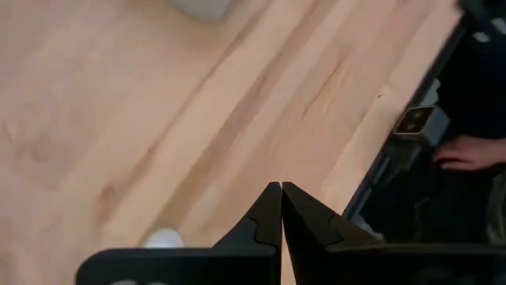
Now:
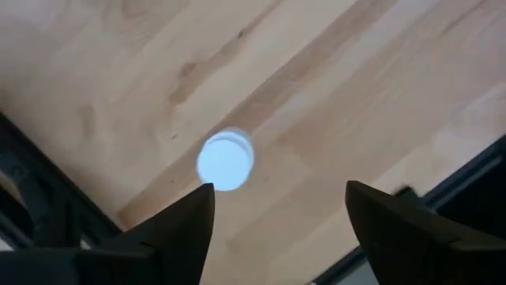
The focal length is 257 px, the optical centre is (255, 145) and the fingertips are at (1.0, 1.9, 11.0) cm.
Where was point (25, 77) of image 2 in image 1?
out of view
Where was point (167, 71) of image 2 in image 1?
[87, 198]
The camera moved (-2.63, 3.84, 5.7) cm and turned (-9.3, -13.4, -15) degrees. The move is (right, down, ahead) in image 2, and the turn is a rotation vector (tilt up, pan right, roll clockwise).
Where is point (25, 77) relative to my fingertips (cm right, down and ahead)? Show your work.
Same point in image 1: out of view, so can't triangulate
Depth by eye: about 23.3 cm
Right of the camera: about -21.1 cm
Down from the camera: about -6.2 cm
From the fingertips = (right, down, depth) - fingertips = (-21.1, -6.2, 23.3) - (1.0, 1.9, 11.0) = (-22.1, -8.1, 12.3) cm
Between the fingers? no
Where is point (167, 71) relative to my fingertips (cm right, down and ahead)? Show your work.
Same point in image 1: (87, 198)
Lens distortion: small
Without the rotation = (87, 198) rotated by (9.3, 13.4, 15) degrees = (161, 120)
Shift in y = 120 - 71 = 49 px
Pixels from centre = 120 - 145 = -25 px
Depth = (focal length * move down - pixels from centre * move ahead) / shift = (257 * 3.84 - (-25) * 5.7) / 49 = (986.88 - (-142.5)) / 49 = 1129.38 / 49 = 23.0 cm
Right of the camera = (x - centre x) * depth / focal length = (167 - 255) * 23.0 / 257 = -7.9 cm
Down from the camera = (y - centre y) * depth / focal length = (71 - 145) * 23.0 / 257 = -6.6 cm
From the fingertips = (right, down, depth) - fingertips = (-7.9, -6.6, 23.0) - (1.0, 1.9, 11.0) = (-8.9, -8.5, 12.0) cm
Between the fingers? no
